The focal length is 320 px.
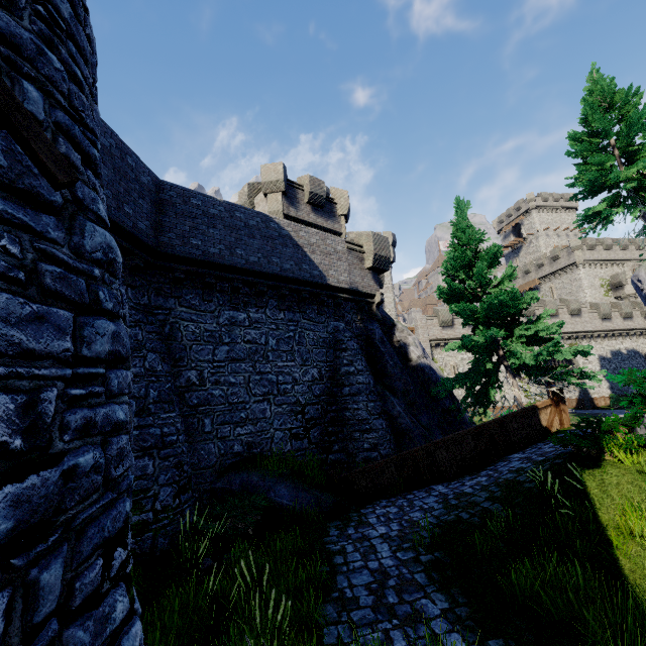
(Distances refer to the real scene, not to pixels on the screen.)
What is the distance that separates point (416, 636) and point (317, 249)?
41.2ft

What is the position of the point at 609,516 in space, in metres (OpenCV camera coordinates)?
(5.37, 3.63, 6.06)

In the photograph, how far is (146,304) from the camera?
9875mm

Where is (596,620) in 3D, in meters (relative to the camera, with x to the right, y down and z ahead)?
(3.40, 3.71, 4.03)

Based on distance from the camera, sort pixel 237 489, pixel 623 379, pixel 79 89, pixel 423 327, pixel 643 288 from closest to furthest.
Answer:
pixel 79 89 → pixel 623 379 → pixel 237 489 → pixel 643 288 → pixel 423 327

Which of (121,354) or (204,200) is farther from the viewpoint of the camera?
(204,200)

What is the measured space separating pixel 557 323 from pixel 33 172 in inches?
593

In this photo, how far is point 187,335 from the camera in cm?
1048

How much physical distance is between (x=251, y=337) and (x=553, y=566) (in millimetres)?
9844

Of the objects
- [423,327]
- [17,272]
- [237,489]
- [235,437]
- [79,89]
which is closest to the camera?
[17,272]

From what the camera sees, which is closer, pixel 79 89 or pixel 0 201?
pixel 0 201

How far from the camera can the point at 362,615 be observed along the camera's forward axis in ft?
15.8

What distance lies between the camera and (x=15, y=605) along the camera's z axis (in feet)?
6.90

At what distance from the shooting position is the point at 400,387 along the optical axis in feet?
48.0

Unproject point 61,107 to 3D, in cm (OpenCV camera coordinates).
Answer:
(-284, -233, 350)

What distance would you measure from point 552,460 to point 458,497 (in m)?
2.60

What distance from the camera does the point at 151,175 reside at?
33.1 feet

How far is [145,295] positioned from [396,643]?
9.91 m

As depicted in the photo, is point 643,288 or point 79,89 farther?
point 643,288

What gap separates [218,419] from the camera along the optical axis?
10539mm

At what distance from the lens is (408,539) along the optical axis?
700 centimetres

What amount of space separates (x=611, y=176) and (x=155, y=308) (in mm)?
21879

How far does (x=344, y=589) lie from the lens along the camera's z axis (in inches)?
217
